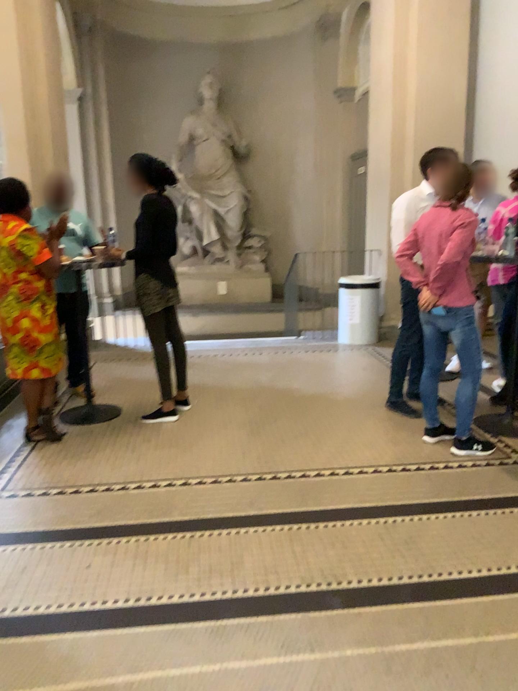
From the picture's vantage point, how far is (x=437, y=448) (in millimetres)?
3445

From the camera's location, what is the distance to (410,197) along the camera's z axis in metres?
3.74

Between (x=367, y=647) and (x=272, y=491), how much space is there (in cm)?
115

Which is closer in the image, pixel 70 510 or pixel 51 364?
pixel 70 510

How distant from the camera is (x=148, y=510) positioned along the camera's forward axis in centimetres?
278

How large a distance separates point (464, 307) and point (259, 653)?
7.23 ft

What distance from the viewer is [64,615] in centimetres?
205

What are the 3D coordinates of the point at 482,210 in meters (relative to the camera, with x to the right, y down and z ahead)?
(1.45, -0.86, 3.74)

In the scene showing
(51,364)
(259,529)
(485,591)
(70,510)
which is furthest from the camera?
(51,364)

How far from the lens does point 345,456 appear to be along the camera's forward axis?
3377 millimetres

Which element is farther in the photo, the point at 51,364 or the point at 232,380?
the point at 232,380

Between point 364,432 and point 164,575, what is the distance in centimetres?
185

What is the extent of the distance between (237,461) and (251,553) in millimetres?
942

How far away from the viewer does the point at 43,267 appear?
3467mm

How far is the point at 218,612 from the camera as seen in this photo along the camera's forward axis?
205cm

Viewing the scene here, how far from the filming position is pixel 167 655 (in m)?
1.85

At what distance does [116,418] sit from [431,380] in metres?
2.19

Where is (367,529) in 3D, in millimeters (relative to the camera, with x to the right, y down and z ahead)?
(482, 836, 2588)

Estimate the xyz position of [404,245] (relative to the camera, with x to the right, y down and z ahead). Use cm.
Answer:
(87, -59, 344)

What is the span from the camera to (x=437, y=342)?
3416mm

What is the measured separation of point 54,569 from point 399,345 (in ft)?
8.00

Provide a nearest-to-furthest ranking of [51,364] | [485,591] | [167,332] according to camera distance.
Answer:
[485,591] → [51,364] → [167,332]

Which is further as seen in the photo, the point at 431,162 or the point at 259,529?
the point at 431,162
